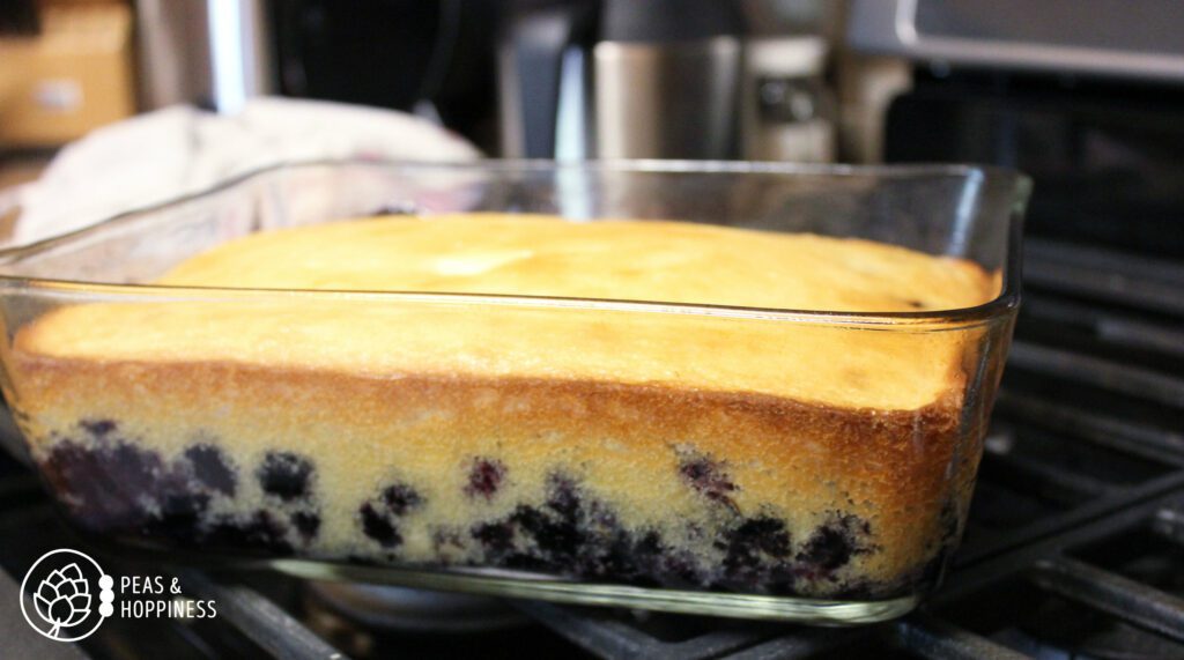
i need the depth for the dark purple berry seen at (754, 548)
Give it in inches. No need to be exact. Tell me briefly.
I'd say 15 in.

